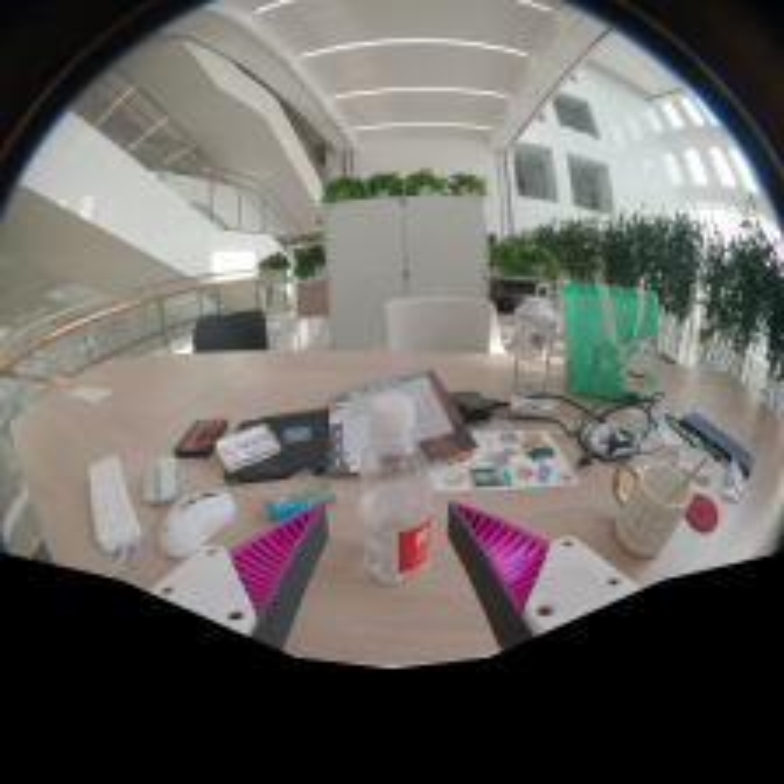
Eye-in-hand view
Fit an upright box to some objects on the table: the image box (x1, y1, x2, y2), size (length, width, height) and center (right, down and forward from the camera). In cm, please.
- clear water bottle: [360, 388, 434, 584], [5.2, 3.5, 17.1], [0.4, 9.2, 21.9] cm

